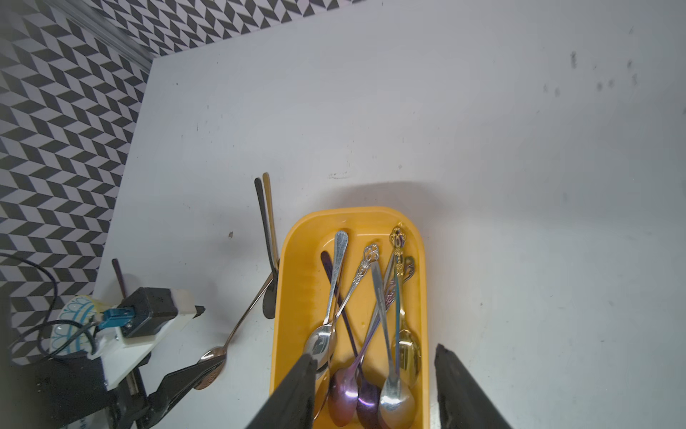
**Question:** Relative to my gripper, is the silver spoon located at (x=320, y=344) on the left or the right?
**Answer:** Left.

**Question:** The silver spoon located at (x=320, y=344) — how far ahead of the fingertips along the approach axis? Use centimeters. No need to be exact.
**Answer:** Around 14 cm to go.

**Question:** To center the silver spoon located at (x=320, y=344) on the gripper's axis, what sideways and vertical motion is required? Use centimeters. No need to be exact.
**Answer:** Move 5 cm left and 16 cm down.

